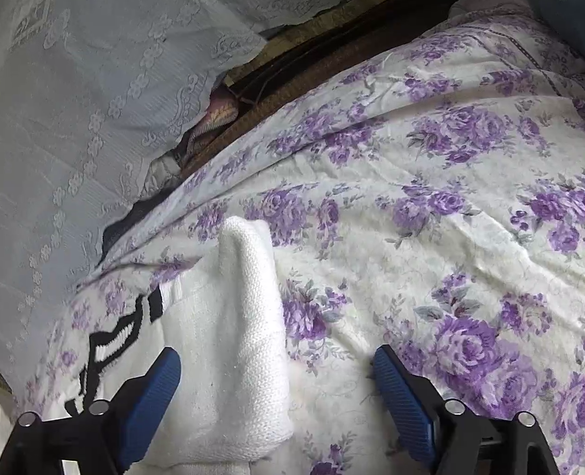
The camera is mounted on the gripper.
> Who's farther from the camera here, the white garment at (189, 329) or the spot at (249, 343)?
the white garment
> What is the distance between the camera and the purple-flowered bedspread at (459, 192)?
0.127 m
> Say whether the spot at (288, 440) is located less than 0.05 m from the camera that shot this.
no
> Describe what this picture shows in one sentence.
A gripper with two blue-grey fingers is open over a folded white cloth with black markings, which lies on a white bedspread printed with purple flowers.
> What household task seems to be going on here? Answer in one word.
Folding
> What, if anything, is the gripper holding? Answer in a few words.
Nothing firmly; its fingers are open
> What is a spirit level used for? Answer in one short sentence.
It is used to check whether a surface is perfectly horizontal or vertical.
